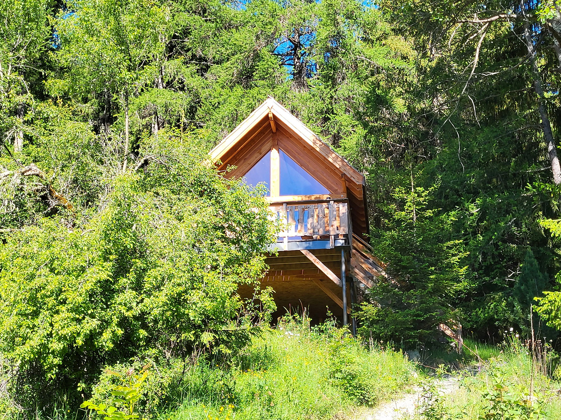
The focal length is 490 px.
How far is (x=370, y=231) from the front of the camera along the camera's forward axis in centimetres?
1395

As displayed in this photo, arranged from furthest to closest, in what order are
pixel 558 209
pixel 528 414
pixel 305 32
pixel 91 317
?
pixel 305 32
pixel 558 209
pixel 91 317
pixel 528 414

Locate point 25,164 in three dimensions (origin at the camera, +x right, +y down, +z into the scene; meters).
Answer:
(-6.28, -1.12, 12.04)

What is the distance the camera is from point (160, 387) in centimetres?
634

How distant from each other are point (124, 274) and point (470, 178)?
1198 centimetres

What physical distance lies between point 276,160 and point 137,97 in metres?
9.86

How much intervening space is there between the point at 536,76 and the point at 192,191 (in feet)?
29.2

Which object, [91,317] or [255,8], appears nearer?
[91,317]

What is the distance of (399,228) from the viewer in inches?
457

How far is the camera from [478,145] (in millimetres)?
14047

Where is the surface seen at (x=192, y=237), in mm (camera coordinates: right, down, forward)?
(-1292, 407, 7191)

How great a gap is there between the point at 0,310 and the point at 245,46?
1855 centimetres

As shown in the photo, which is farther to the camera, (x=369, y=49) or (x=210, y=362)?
(x=369, y=49)

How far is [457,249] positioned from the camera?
13.0 metres

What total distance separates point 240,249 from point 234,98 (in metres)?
13.4

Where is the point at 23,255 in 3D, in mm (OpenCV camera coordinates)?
(-3218, 570, 6102)

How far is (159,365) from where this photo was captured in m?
6.66

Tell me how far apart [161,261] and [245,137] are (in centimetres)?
706

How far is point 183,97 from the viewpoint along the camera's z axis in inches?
799

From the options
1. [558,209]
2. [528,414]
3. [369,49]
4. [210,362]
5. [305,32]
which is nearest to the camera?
[528,414]

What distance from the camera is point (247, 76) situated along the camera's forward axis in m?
23.0

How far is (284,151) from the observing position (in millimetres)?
13422

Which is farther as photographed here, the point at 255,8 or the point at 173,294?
the point at 255,8
